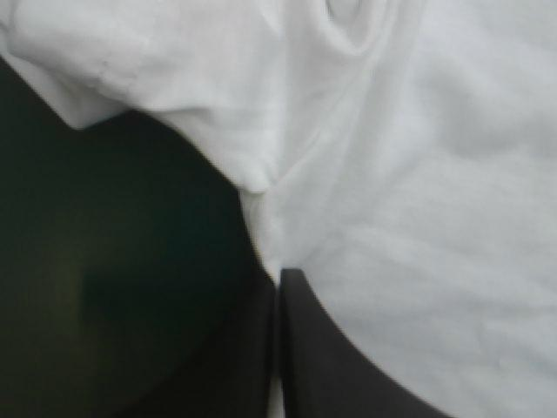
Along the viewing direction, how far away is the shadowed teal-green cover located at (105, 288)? 0.121 m
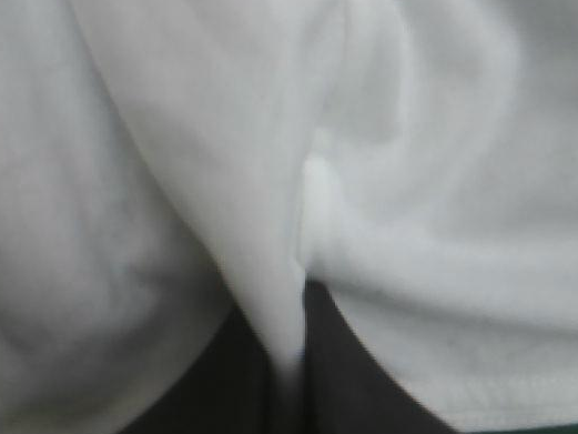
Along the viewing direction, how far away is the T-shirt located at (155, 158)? 0.104 m
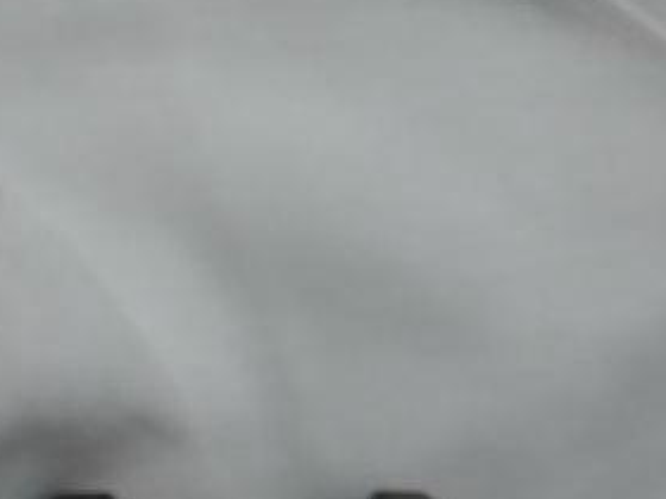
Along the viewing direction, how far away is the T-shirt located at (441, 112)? 0.141 m
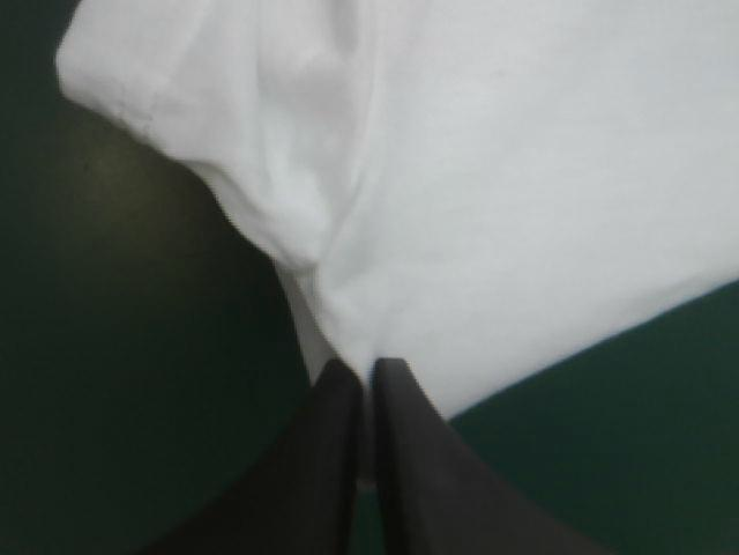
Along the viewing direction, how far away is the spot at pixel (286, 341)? 0.182 m
